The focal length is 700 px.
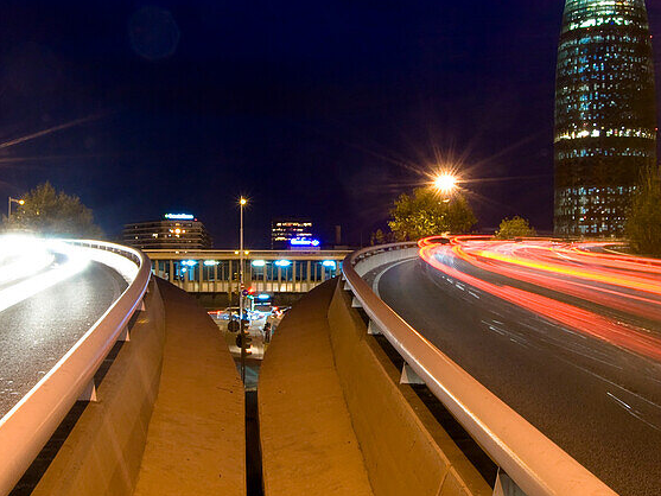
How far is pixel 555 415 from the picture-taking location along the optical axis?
735 cm

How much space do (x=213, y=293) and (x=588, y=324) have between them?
53507mm

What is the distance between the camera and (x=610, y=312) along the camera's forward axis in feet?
53.4

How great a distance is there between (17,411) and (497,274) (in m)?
26.0

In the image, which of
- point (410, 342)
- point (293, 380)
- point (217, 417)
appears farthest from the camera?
point (293, 380)

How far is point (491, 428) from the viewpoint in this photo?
13.0 feet

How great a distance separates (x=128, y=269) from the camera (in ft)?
78.6

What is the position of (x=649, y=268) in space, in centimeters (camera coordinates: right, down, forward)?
(1281, 86, 2870)

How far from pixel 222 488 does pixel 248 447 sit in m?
2.45

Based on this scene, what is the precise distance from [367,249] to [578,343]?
501 inches

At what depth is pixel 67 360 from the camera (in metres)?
5.24

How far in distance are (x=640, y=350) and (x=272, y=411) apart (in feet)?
20.1

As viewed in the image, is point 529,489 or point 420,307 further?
point 420,307

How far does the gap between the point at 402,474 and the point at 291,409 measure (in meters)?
3.89

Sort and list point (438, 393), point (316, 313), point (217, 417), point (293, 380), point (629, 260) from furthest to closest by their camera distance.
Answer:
point (629, 260) > point (316, 313) > point (293, 380) > point (217, 417) > point (438, 393)

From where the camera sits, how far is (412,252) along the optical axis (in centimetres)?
4847

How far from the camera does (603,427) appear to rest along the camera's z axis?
22.8 ft

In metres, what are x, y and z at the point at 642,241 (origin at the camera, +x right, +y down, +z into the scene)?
(19.10, -0.37, 43.74)

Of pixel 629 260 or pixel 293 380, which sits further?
pixel 629 260

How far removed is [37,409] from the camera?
164 inches

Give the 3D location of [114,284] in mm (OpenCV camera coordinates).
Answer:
(-6441, 1092, 20473)

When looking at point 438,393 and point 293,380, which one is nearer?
point 438,393

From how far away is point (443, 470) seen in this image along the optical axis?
4.48m
